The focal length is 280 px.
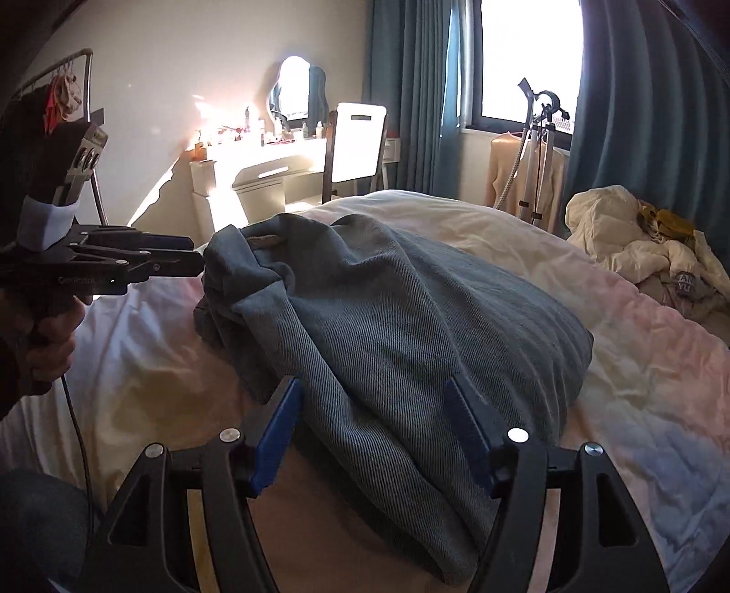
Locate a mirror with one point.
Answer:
[295,90]

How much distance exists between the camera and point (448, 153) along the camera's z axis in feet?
4.518

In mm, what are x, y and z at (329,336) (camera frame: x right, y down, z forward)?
(-23, 16, 149)

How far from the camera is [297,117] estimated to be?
1241 millimetres

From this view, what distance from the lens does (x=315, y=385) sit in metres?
0.124

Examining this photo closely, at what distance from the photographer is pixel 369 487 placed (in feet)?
0.322

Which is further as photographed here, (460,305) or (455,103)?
(455,103)

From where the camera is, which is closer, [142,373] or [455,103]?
[142,373]

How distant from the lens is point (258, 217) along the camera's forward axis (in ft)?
3.496

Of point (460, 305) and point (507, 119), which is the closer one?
point (460, 305)

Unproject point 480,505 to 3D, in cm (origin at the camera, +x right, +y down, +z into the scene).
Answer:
(4.7, 8.6, 9.1)

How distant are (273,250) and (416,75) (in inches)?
64.86

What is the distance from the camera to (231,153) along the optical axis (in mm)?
892

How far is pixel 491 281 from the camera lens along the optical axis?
8.49 inches

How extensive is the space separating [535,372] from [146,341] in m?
0.337

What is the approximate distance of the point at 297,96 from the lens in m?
1.175

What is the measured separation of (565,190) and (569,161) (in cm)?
15.1

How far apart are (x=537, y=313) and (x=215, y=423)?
250mm
